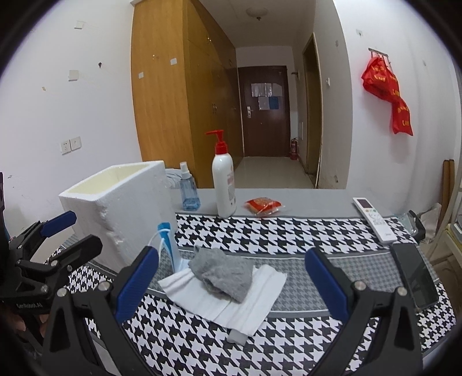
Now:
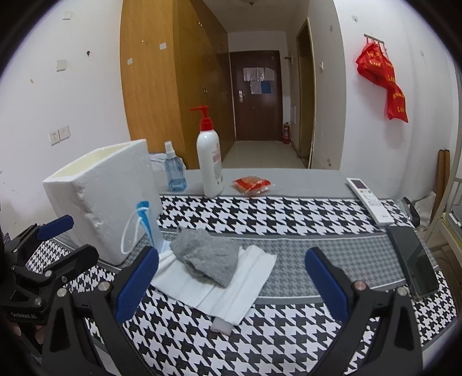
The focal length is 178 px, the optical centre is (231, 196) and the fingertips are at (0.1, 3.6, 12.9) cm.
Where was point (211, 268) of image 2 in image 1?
[228, 285]
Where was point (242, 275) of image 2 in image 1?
[256, 292]
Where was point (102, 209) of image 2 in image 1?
[123, 228]
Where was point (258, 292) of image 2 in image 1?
[271, 307]
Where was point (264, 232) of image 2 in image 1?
[275, 251]
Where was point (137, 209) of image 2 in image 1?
[159, 230]
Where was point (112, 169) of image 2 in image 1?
[133, 190]
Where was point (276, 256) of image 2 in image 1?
[286, 274]
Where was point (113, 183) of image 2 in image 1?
[133, 204]
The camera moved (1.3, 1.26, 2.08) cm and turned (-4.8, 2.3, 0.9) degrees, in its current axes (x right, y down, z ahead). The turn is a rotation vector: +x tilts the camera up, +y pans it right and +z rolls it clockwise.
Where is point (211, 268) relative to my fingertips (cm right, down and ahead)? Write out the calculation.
Same point in image 1: (228, 285)
Lens distortion: too large to triangulate
Estimated depth ≈ 20.5 cm
Right of the camera ≈ -2.4 cm
Down from the camera ≈ 8.8 cm
Offset = (right, down, depth) - fingertips = (-2.4, 8.8, 20.5) - (0.1, 3.6, 12.9) = (-2.5, 5.2, 7.6) cm
If I closed now, would that point be between the fingertips? no
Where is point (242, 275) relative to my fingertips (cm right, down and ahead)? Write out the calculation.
Same point in image 1: (256, 292)
Lens distortion: too large to triangulate
Estimated depth ≈ 20.7 cm
Right of the camera ≈ 1.5 cm
Down from the camera ≈ 9.9 cm
Offset = (right, down, depth) - fingertips = (1.5, 9.9, 20.7) - (0.1, 3.6, 12.9) = (1.4, 6.3, 7.8) cm
If I closed now, would that point be between the fingertips? no
